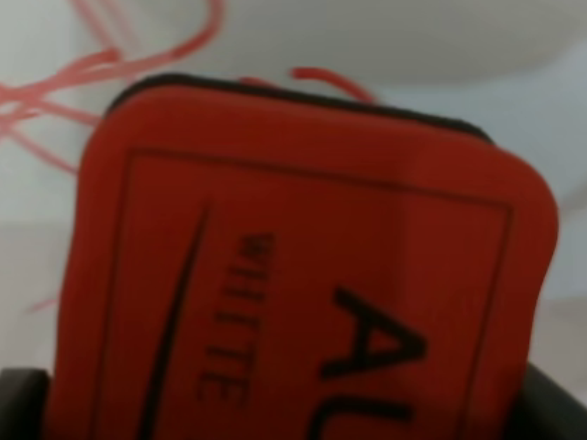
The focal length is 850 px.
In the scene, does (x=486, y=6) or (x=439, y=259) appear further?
(x=486, y=6)

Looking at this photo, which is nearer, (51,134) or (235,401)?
(235,401)

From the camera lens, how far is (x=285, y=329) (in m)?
0.095

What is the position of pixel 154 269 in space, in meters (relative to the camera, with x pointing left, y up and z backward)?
(0.015, -0.005, -0.092)

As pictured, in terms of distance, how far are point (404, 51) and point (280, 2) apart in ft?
0.094

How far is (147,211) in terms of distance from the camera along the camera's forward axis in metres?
0.091

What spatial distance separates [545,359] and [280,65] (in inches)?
3.71

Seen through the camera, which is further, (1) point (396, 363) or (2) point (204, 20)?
(2) point (204, 20)

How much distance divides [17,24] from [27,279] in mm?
58

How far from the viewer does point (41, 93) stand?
18.1 centimetres

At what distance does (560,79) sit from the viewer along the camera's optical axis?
0.188 m

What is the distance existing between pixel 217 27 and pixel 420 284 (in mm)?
101

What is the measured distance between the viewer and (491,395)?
98 millimetres

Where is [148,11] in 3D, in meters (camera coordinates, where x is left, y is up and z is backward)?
(0.031, 0.044, -0.178)

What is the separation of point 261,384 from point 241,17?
0.104m

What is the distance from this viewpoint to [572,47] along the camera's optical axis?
0.186 meters

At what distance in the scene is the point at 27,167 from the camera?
0.610 ft

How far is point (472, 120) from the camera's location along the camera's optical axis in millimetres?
190

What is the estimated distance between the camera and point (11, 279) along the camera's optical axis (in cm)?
19.3

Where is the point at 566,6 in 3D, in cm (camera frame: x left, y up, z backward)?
(-5.7, 4.5, -18.4)
